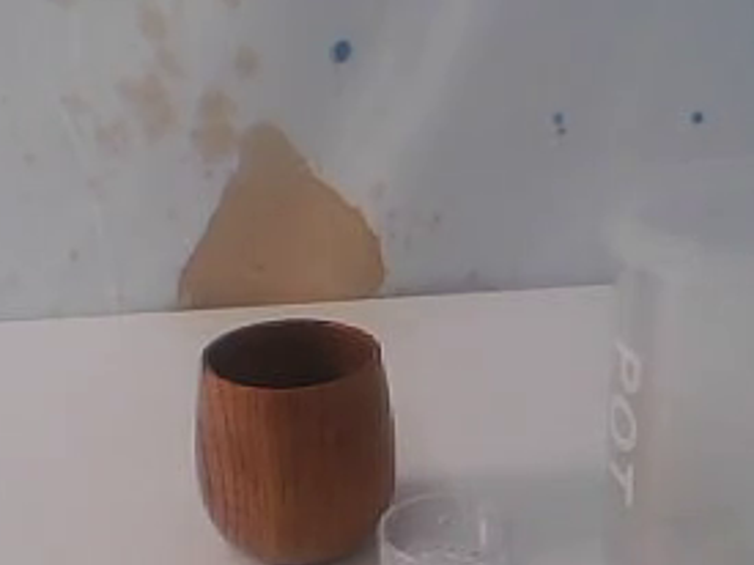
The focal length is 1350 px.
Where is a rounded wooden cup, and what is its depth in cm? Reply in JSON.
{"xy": [297, 442], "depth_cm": 47.2}
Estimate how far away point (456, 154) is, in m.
0.733
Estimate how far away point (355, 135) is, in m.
0.726
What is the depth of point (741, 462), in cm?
42.5
